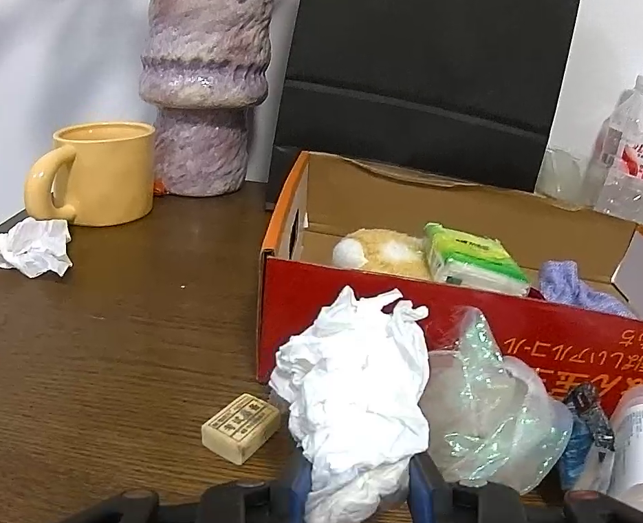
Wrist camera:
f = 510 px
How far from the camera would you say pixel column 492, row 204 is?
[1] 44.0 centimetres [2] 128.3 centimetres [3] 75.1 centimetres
[1]
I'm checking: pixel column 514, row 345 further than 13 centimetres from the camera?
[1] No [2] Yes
[2]
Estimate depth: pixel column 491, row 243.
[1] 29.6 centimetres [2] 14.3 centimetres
[1]
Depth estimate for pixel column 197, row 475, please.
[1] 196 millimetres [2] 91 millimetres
[1]
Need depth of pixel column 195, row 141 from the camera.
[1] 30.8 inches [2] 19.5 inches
[2]
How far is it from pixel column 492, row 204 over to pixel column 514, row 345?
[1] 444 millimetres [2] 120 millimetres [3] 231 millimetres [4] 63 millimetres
[3]
